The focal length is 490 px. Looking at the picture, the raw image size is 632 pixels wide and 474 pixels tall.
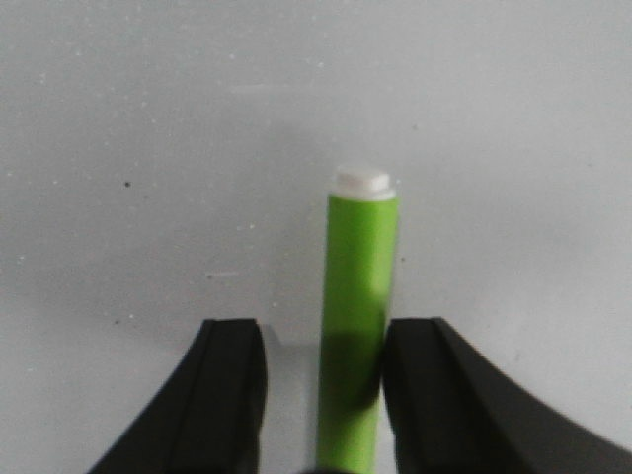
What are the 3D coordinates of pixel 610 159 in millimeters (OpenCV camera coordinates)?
(71, -16, 116)

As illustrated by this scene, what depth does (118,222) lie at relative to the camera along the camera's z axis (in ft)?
0.39

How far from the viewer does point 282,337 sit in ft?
0.41

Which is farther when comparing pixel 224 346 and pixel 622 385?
pixel 622 385

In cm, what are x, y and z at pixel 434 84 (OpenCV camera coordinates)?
(2.8, -3.2, 11.2)

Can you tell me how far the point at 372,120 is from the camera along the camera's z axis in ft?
0.37

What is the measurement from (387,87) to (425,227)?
35mm

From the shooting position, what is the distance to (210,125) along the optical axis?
0.11 m

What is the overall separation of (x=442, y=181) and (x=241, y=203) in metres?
0.05

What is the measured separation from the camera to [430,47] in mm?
110

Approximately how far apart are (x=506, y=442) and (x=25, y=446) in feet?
0.41

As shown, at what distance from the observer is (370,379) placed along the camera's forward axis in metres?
0.11

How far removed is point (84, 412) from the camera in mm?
129

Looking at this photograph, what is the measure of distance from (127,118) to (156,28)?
21mm

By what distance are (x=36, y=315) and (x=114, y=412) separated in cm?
3.2

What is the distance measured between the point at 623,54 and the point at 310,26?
0.234 feet

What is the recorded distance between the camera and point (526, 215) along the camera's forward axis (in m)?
0.12

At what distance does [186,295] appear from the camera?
4.83 inches

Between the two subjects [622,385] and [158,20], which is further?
[622,385]

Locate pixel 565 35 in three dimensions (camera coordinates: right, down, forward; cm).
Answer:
(5.7, -4.3, 11.0)
